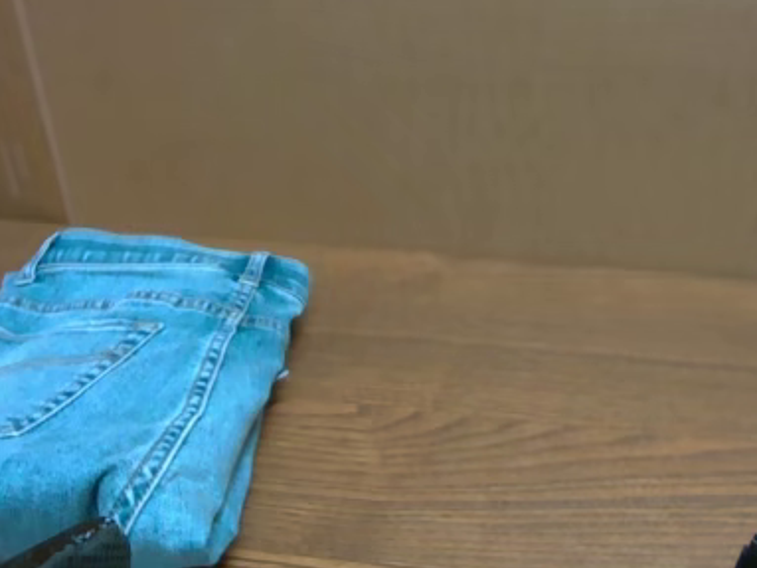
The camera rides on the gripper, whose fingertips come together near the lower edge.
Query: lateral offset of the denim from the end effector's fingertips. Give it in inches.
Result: 6.8 to the left
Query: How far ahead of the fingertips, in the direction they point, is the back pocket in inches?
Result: 8.4
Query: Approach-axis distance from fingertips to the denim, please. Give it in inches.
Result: 7.3
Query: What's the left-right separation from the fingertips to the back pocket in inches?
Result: 8.9 to the left
